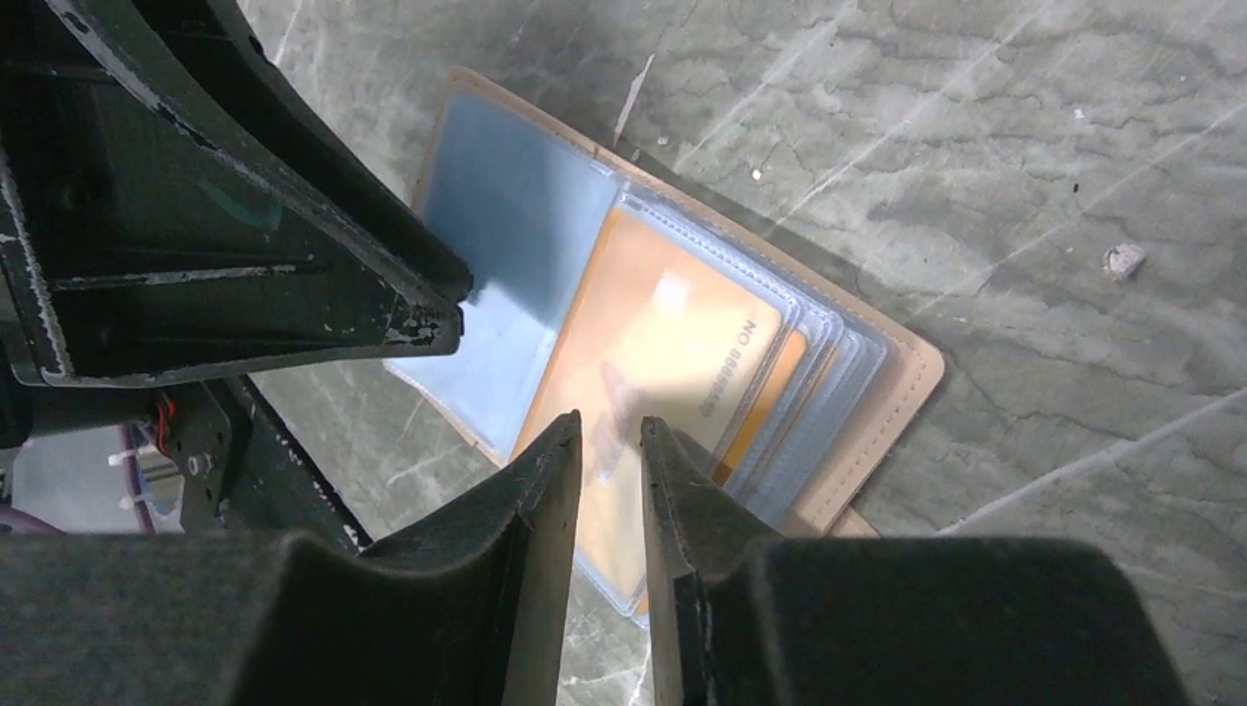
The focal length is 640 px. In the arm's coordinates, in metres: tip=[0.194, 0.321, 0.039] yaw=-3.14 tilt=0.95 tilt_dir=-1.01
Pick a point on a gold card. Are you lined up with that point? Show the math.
Gold card: at (668, 330)
Spot straight below the gripper: (633, 423)
Error right in the image: about 0.010 m
Error up in the image: about 0.024 m
Image right, in the arm's axes = (cos(yaw), sin(yaw)) = (cos(-3.14), sin(-3.14)) = (-1.000, -0.002)
Image up, in the arm's axes = (-sin(yaw), cos(yaw)) = (0.002, -1.000)
Move = error right * image right + error up * image up = 0.010 * (-1.000, -0.002) + 0.024 * (0.002, -1.000) = (-0.010, -0.024) m
Goal = tip + move = (0.194, 0.321) + (-0.010, -0.024) = (0.184, 0.297) m
Length of the move = sqrt((-0.010)^2 + (-0.024)^2) = 0.026 m
Lined up (within 0.02 m)? 0.026 >= 0.02, so no
